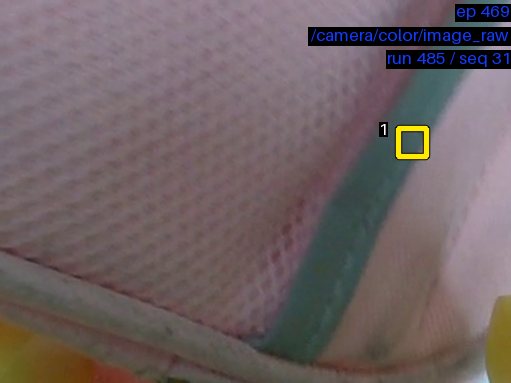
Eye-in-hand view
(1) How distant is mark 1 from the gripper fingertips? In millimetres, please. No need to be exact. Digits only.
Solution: 35
